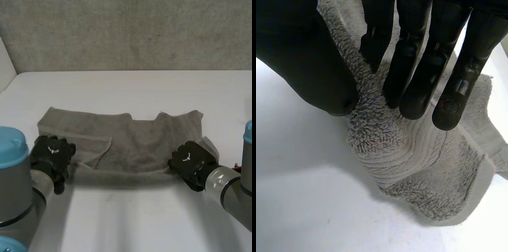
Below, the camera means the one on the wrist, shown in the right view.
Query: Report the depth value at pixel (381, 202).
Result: 0.162 m
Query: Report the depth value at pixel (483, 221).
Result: 0.233 m
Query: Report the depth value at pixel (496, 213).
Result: 0.256 m
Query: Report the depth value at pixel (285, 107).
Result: 0.140 m
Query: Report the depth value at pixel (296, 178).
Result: 0.129 m
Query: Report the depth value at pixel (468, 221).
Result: 0.218 m
